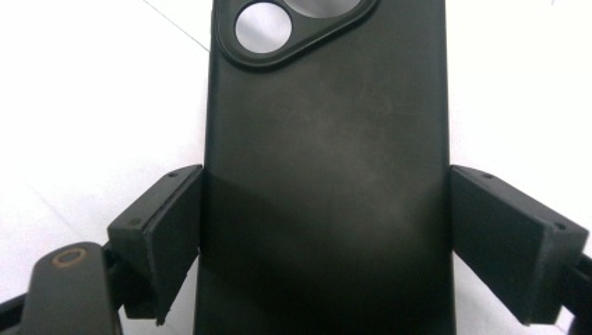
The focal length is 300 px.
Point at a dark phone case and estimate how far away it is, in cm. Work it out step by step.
Location: (326, 261)
Opposite edges: (205, 166), (447, 166)
Size in pixels = 447 - 205 = 242 px
Actual size ~ 6.6 cm
Distance = focal length * actual size / size in pixels = 300 * 6.6 / 242 = 8.2 cm
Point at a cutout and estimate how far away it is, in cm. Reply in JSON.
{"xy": [264, 23], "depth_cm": 12.2}
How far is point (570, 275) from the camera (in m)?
0.059
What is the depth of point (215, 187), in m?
0.081
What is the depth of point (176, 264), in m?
0.070
